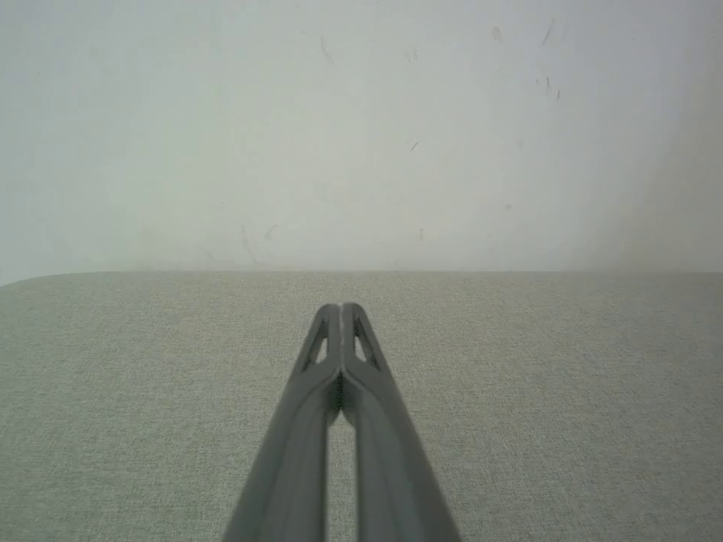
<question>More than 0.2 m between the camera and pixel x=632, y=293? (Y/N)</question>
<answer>Y</answer>
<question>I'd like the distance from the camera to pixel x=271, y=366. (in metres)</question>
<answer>Looks like 0.275 m.</answer>
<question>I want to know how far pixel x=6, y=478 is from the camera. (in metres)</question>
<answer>Its depth is about 0.199 m.</answer>
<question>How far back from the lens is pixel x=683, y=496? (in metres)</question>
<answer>About 0.198 m from the camera.</answer>
